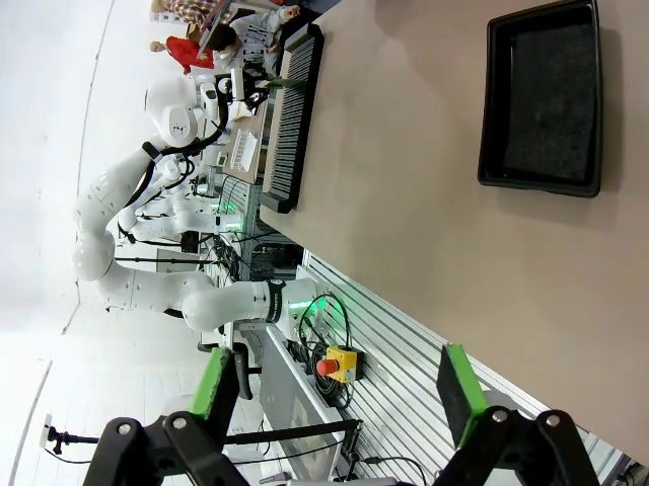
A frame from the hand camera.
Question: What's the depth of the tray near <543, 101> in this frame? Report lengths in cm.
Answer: The camera is 28.9 centimetres from the tray near <543, 101>.

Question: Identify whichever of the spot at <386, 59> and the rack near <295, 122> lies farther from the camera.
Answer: That would be the rack near <295, 122>.

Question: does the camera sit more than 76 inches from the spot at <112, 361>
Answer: Yep

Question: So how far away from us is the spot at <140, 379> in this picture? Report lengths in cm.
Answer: The depth is 354.4 centimetres.

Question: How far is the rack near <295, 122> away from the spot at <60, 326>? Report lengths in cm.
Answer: That's roughly 490.0 centimetres.

